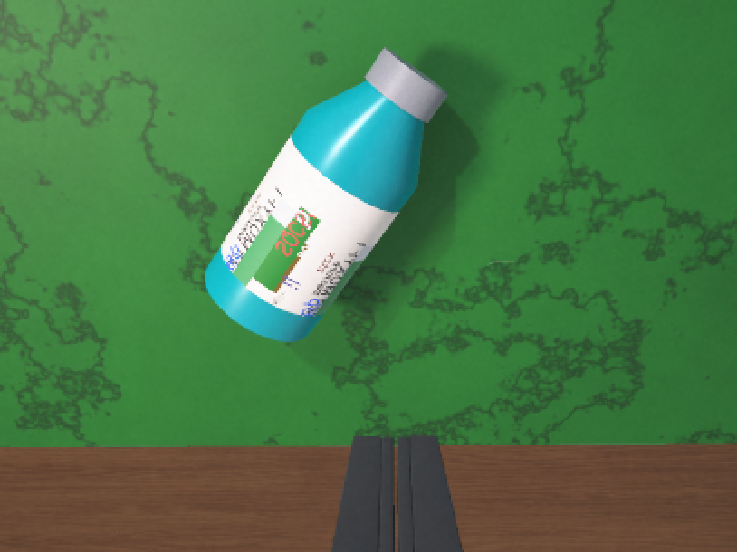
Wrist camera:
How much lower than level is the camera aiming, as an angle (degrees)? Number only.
65
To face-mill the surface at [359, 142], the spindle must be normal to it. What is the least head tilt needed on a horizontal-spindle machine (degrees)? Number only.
58
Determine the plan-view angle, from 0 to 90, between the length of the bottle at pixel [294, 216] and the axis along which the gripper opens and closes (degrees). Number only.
55
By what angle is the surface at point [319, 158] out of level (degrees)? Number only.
31
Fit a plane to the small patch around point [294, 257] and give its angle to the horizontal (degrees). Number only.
2
